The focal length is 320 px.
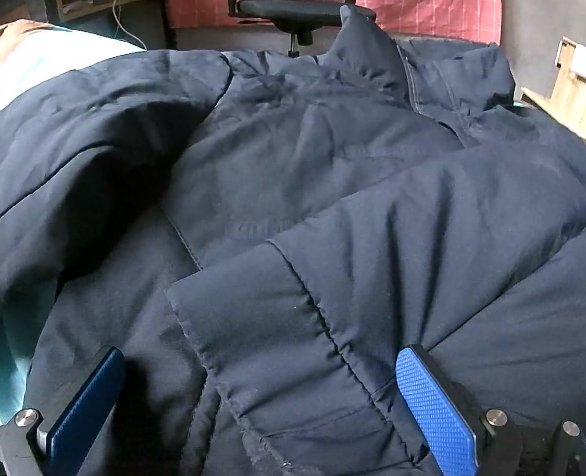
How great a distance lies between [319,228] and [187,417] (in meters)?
0.080

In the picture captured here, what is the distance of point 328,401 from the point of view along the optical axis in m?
0.091

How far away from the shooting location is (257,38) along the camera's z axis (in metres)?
1.408

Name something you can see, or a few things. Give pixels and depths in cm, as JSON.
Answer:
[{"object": "dark navy puffer jacket", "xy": [308, 167], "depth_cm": 15.3}, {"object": "gathered elastic cuff", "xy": [339, 427], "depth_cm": 8.7}]

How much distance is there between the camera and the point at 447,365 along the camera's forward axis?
3.88 inches

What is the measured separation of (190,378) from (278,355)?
0.100 ft

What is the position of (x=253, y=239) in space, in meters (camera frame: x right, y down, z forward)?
(-0.015, 0.001, 0.124)

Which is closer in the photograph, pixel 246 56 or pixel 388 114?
pixel 388 114

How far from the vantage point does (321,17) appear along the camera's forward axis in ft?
2.970

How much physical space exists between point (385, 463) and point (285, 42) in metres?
1.727

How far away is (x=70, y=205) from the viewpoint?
3.97 inches

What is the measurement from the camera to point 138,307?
10.5 cm

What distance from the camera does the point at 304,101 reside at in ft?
0.672

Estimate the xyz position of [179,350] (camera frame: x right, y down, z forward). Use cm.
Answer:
(-3.8, 3.8, 9.8)

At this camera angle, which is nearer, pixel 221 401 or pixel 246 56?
pixel 221 401

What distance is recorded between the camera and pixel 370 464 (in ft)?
0.258

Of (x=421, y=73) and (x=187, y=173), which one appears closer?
(x=187, y=173)

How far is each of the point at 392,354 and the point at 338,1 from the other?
5.243 ft
